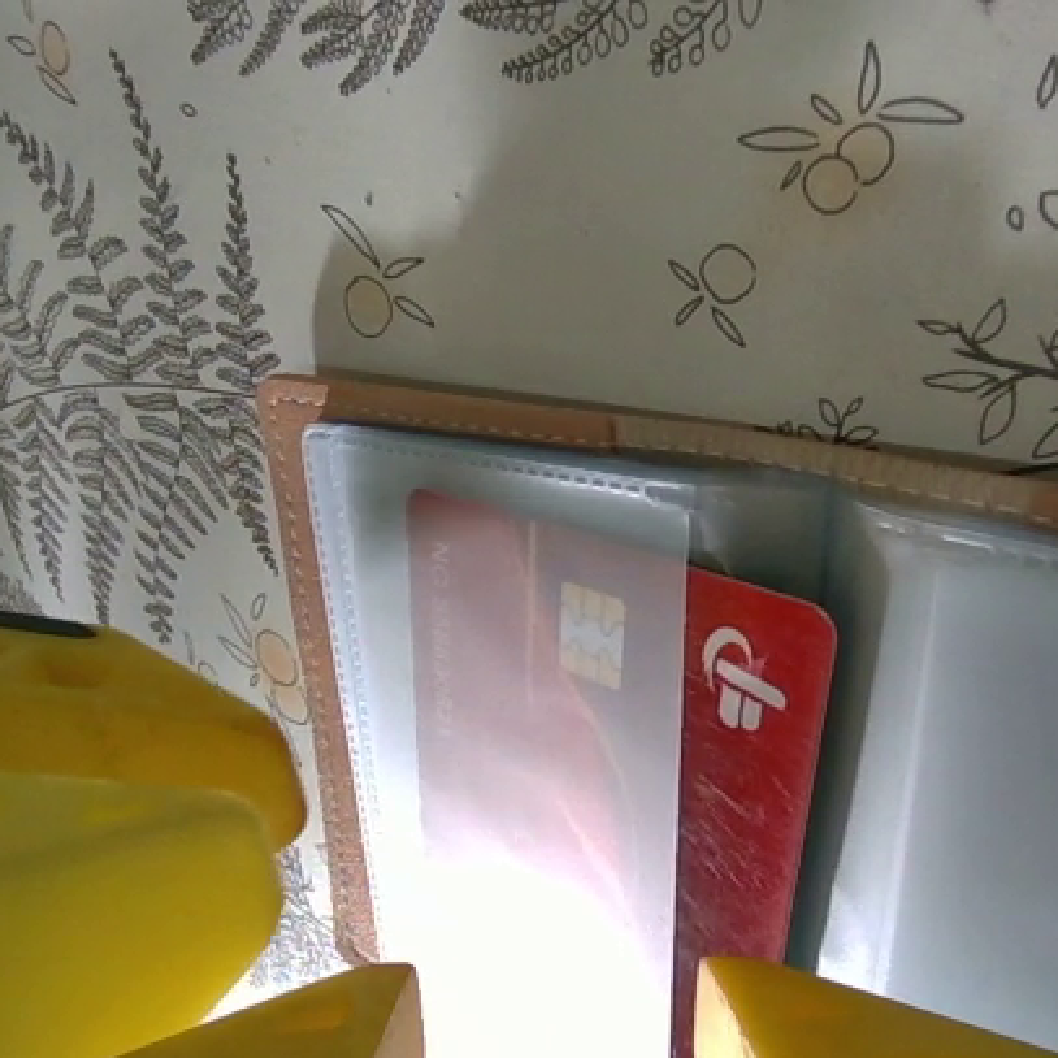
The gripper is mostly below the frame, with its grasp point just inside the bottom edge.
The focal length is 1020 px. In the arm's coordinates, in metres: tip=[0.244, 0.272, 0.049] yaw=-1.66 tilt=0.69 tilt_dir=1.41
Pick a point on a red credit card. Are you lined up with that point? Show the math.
Red credit card: at (757, 643)
Where the gripper would land if lowered straight down: (709, 874)
Offset right in the picture ≈ 0.004 m
Offset up in the picture ≈ 0.030 m
Picture right, in the arm's axes = (cos(yaw), sin(yaw)) = (cos(-1.66), sin(-1.66)) = (-0.089, -0.996)
Picture up, in the arm's axes = (-sin(yaw), cos(yaw)) = (0.996, -0.089)
Move = offset right × picture right + offset up × picture up = 0.004 × (-0.089, -0.996) + 0.030 × (0.996, -0.089) = (0.030, -0.007) m
Goal = tip + move = (0.244, 0.272) + (0.030, -0.007) = (0.274, 0.265) m
Length of the move = √(0.030² + (-0.007)²) = 0.031 m
Lined up (within 0.02 m)? 0.031 ≥ 0.02, so no
